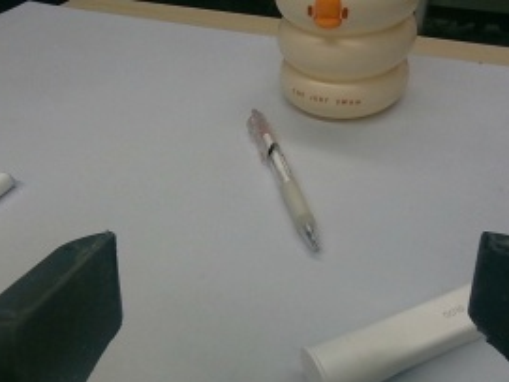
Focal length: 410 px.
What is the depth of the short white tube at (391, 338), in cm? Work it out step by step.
True size ≈ 2.0 cm
Edge pixels: (384, 320), (403, 369)
Size in pixels = √((403 - 384)² + (369 - 320)²) = 53 px
Depth = focal length · true size / size in pixels = 410 · 2.0 / 53 = 15.5 cm
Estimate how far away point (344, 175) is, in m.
0.273
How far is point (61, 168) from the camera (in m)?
0.308
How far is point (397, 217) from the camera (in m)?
0.242
